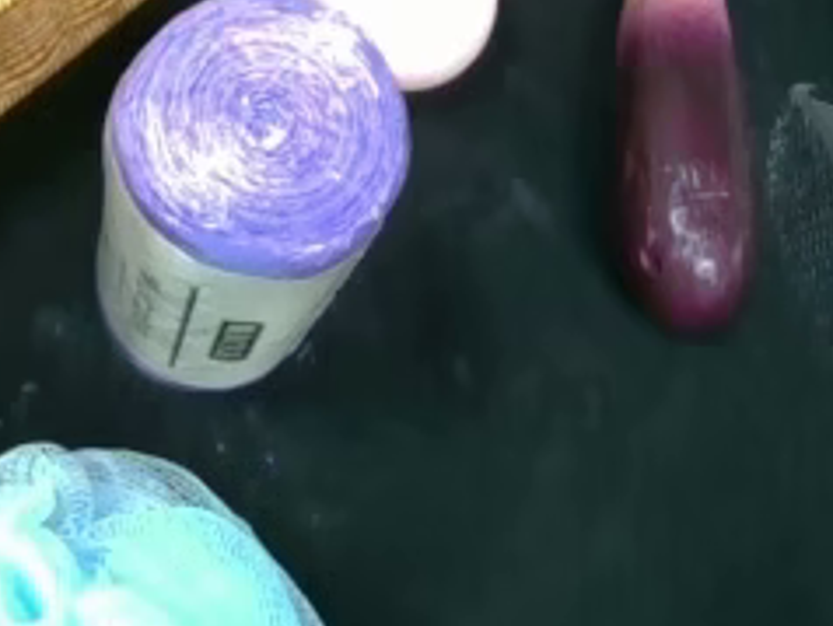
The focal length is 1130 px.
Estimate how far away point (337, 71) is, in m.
0.239
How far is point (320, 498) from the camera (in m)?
0.315
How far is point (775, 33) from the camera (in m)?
0.411
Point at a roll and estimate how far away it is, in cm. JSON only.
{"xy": [253, 138], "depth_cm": 23.1}
